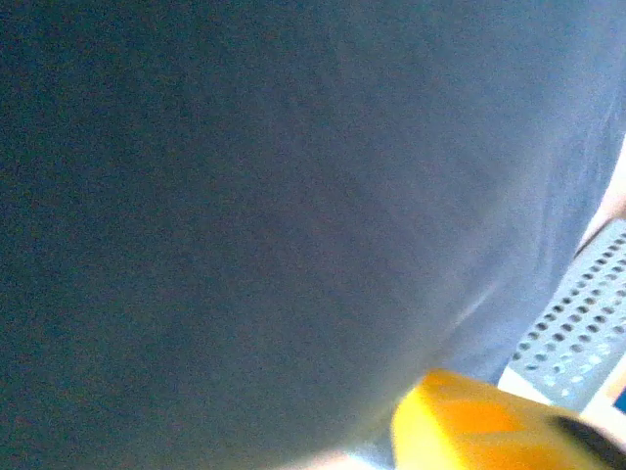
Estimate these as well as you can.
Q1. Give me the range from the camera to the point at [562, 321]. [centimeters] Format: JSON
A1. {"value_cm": 36.2}

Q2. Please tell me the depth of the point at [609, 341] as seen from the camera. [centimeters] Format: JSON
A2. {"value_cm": 34.2}

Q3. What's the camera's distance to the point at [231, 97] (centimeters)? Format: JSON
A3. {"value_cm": 6.2}

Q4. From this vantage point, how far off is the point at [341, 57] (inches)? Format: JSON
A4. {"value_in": 2.9}

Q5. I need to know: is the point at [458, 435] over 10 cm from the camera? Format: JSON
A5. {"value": false}

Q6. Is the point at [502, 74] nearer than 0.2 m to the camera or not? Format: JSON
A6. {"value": true}

